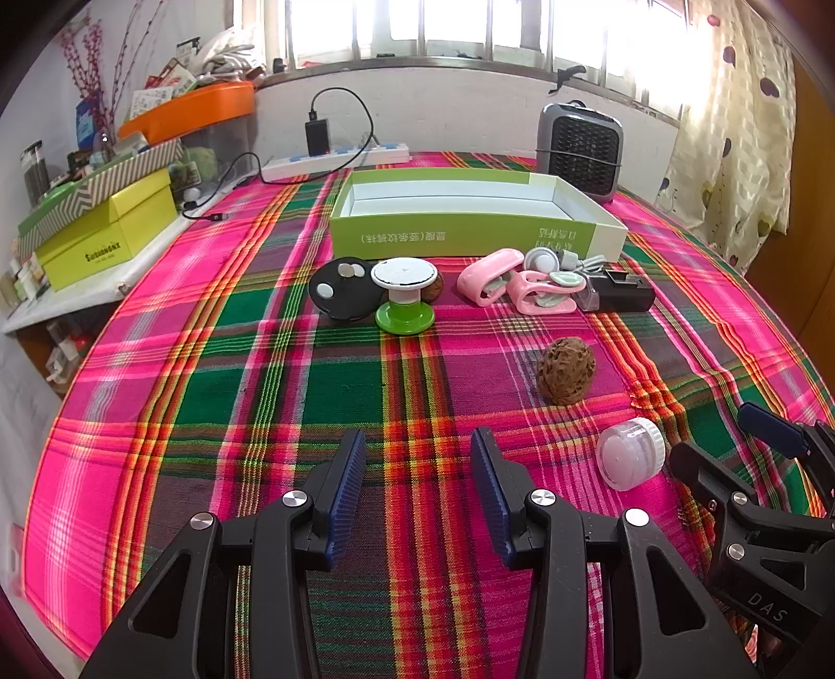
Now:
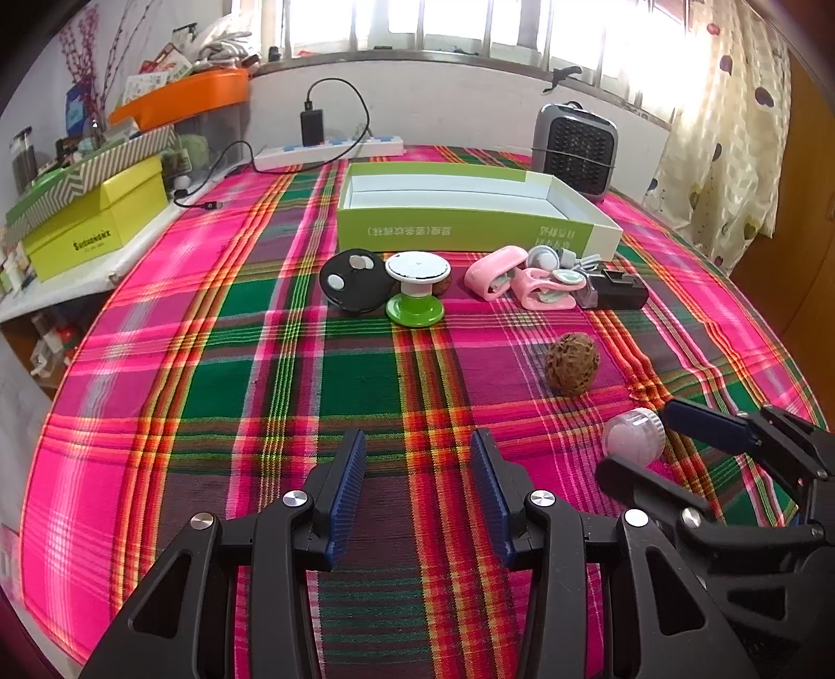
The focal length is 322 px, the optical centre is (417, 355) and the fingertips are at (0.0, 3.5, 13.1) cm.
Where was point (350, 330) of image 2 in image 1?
[339, 338]
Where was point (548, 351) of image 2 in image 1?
[541, 358]
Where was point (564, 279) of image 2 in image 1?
[562, 282]
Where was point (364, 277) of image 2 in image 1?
[354, 285]
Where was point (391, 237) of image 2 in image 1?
[385, 244]
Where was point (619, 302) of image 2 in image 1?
[624, 304]
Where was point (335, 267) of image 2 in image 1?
[325, 275]
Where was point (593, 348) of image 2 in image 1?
[587, 354]
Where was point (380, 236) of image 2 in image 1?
[373, 243]
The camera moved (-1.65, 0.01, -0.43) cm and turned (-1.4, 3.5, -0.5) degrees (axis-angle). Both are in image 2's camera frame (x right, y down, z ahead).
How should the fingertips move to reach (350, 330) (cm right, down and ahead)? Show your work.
In image 1: (339, 338)
Lens distortion: small
With the camera's turn undone = (339, 338) rotated by (1.4, -3.5, 0.5) degrees = (318, 329)
Parallax in x = 318 - 350 = -32 px
Pixels from centre = 318 - 417 = -99 px
Depth = (focal length × move right - pixels from centre × move ahead) / parallax = (322 × (-1.65) - (-99) × (-0.43)) / (-32) = (-531.3 - 42.57) / (-32) = -573.87 / (-32) = 17.9 cm
Right of the camera = (x - centre x) × depth / focal length = (350 - 417) × 17.9 / 322 = -3.7 cm
Down from the camera = (y - centre y) × depth / focal length = (330 - 355) × 17.9 / 322 = -1.4 cm
From the fingertips = (right, down, depth) - fingertips = (-3.7, -1.4, 17.9) - (0.0, 3.5, 13.1) = (-3.7, -4.9, 4.8) cm
Between the fingers? no
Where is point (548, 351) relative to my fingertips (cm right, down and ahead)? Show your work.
In image 1: (541, 358)
Lens distortion: too large to triangulate
Depth by eye ≈ 15.0 cm
Right of the camera ≈ 6.5 cm
Down from the camera ≈ -0.2 cm
From the fingertips = (right, down, depth) - fingertips = (6.5, -0.2, 15.0) - (0.0, 3.5, 13.1) = (6.5, -3.7, 1.9) cm
Between the fingers? no
